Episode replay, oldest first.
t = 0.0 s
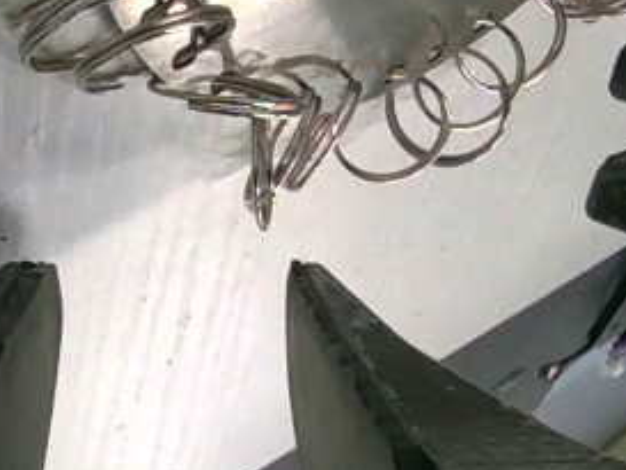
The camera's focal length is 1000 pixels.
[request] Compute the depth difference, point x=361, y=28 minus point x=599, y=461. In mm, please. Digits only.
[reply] 91
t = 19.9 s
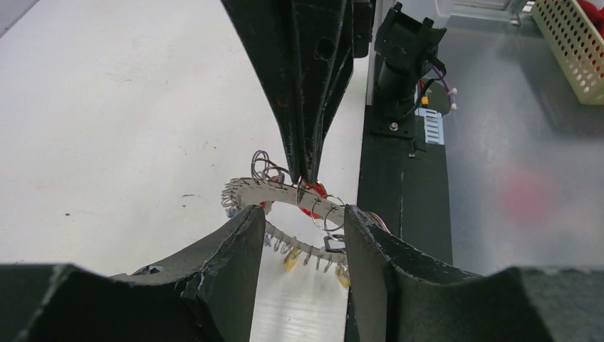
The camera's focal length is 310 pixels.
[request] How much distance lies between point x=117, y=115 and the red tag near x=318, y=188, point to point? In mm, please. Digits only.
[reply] 444
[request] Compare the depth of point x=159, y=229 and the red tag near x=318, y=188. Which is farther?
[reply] point x=159, y=229
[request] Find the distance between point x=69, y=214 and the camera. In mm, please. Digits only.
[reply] 407
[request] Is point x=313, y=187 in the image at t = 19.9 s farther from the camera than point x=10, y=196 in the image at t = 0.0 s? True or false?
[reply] true
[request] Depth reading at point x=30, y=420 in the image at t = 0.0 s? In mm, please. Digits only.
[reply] 126
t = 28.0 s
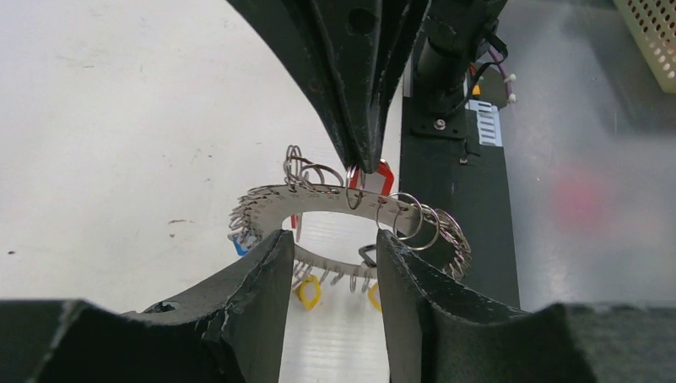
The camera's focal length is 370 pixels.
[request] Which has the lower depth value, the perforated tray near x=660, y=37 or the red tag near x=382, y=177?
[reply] red tag
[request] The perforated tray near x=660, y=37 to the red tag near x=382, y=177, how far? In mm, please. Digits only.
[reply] 588
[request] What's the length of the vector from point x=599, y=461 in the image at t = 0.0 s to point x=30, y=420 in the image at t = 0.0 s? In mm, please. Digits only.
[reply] 73
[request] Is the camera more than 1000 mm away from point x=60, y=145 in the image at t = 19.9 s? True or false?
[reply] false
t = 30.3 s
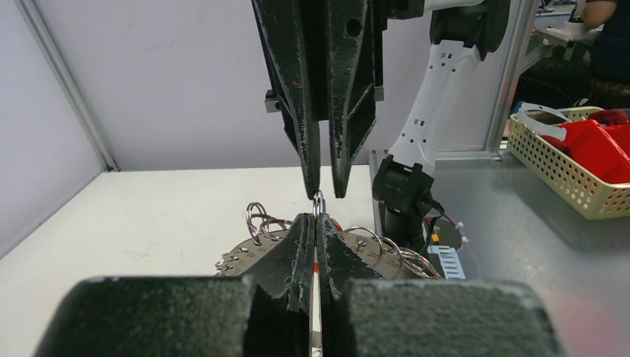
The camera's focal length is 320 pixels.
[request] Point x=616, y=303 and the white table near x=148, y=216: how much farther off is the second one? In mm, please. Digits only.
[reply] 234
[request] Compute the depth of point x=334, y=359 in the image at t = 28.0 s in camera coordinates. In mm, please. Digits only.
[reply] 332
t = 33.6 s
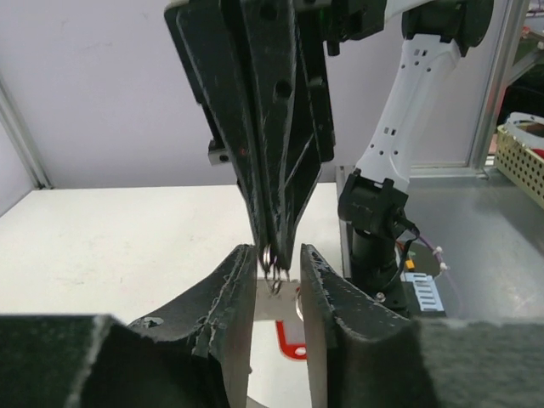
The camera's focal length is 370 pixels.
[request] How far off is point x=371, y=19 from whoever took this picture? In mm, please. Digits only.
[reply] 284
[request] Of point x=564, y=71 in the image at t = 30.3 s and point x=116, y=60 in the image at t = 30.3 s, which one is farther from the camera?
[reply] point x=564, y=71 in the image at t = 30.3 s
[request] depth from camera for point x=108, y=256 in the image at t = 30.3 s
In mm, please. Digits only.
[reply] 574
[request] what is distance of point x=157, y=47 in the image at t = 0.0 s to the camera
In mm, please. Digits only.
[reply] 135
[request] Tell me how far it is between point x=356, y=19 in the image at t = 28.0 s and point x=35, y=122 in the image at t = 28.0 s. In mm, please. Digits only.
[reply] 486
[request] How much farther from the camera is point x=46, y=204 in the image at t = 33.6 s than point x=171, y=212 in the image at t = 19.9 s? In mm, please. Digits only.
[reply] 381
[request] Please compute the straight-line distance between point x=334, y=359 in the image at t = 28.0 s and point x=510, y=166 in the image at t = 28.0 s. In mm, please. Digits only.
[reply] 301
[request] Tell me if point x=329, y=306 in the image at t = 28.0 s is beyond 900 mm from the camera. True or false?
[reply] false
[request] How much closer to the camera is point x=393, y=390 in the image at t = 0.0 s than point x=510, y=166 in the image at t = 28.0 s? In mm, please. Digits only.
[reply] 346
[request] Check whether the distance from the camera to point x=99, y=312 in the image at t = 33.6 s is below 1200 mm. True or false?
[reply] true
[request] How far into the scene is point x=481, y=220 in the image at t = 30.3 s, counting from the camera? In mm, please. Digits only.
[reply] 585
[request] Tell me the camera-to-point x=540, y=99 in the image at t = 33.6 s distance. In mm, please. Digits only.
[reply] 2039
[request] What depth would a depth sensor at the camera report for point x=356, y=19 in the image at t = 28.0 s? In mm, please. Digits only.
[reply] 103
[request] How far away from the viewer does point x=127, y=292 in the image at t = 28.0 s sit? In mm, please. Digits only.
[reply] 348
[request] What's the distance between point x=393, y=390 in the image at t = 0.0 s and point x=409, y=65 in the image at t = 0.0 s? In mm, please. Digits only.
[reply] 108
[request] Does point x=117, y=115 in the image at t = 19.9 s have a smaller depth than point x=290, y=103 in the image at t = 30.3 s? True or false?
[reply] false
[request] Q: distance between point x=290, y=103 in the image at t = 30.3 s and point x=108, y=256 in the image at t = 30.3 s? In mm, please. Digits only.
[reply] 577
